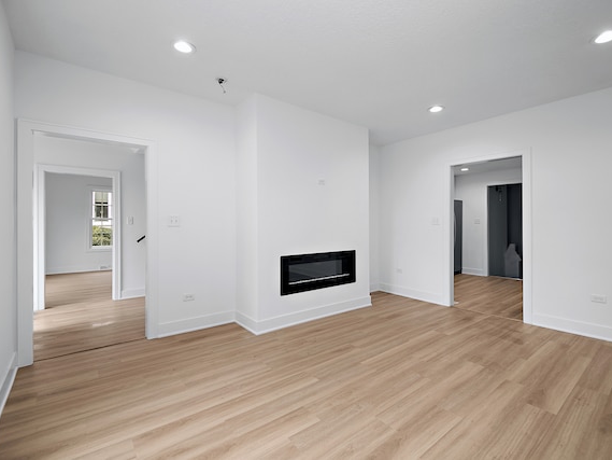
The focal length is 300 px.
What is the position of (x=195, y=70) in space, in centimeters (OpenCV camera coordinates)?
(-105, -152, 291)

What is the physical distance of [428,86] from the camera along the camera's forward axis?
316 cm

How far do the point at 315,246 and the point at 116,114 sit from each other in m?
2.57

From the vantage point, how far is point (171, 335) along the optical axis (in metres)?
3.35

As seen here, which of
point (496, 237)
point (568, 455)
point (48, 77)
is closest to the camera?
point (568, 455)

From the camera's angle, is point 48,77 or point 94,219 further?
point 94,219

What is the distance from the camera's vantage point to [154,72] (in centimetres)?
298

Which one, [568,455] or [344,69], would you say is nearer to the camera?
[568,455]

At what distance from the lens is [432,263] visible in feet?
15.3

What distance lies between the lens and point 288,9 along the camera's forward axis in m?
2.05

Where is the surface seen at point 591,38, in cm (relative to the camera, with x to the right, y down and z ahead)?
(220, -148, 225)

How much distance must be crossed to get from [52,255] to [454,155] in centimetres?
961

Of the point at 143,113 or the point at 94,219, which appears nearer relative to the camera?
the point at 143,113

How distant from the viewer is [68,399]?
216 centimetres

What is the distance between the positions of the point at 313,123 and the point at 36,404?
144 inches

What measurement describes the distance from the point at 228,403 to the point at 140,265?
403cm

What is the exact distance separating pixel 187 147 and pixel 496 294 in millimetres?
5339

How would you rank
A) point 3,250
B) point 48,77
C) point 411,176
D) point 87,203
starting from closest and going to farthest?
point 3,250 < point 48,77 < point 411,176 < point 87,203

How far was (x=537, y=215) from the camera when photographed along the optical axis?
356 centimetres

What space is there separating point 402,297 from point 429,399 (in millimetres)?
2996

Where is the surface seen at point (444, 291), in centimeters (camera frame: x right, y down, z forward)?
(209, 92, 447)

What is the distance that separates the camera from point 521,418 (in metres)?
1.84

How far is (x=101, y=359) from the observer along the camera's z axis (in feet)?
9.19
